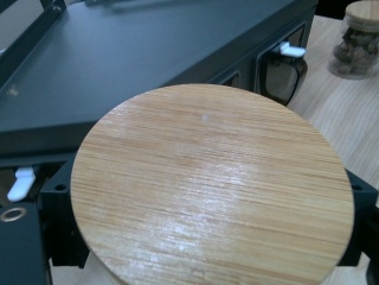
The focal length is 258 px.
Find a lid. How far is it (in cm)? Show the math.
Location: (211, 183)
Endpoints: (71, 184), (350, 184)
Span in pixels = 350 − 71 = 279 px
Real span ≈ 7.3 cm
Distance = focal length × real span ÷ span in pixels = 258 × 7.3 ÷ 279 = 6.8 cm
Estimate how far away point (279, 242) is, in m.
0.057
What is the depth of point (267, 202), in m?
0.063
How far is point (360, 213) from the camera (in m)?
0.076
